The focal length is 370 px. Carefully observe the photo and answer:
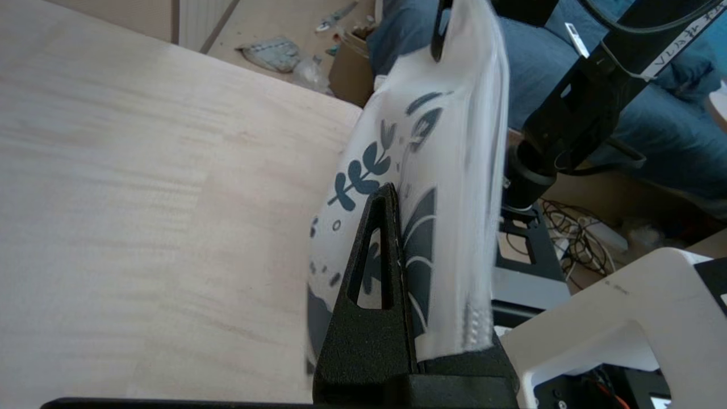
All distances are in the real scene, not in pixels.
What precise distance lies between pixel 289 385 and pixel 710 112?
186.4 cm

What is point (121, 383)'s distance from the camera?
15.2 cm

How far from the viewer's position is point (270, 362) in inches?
7.08

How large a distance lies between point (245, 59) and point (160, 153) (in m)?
1.387

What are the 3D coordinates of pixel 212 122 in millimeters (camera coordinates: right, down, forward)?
(-110, -61, 265)

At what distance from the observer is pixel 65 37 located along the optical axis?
0.855 feet

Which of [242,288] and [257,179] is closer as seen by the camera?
[242,288]

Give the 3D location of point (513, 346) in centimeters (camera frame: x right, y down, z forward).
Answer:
(14.9, 13.9, 36.7)

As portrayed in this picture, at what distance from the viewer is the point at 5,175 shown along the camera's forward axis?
19.1 centimetres

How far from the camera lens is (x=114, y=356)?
15.8 cm

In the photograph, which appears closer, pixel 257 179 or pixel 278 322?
pixel 278 322

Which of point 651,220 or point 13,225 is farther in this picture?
point 651,220

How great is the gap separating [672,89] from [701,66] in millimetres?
107

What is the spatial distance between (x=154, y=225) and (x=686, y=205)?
79.02 inches

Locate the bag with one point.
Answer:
[431,170]

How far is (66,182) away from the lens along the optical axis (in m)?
0.201

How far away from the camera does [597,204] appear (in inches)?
63.84

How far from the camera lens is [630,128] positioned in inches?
50.57
